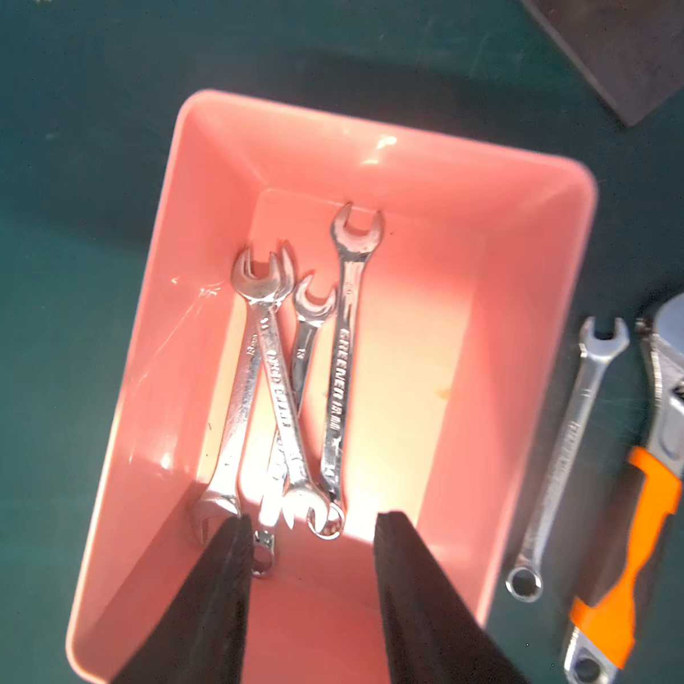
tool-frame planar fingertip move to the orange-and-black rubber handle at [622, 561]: Right: 16.3 centimetres and down: 9.9 centimetres.
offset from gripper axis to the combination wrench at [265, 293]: Left: 2.4 centimetres and up: 0.5 centimetres.
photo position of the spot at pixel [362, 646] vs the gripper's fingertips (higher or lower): Lower.
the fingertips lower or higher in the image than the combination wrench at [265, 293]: Lower.
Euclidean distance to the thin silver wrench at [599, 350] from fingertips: 19.6 centimetres.
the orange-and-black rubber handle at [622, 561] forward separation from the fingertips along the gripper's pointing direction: 6.6 centimetres.
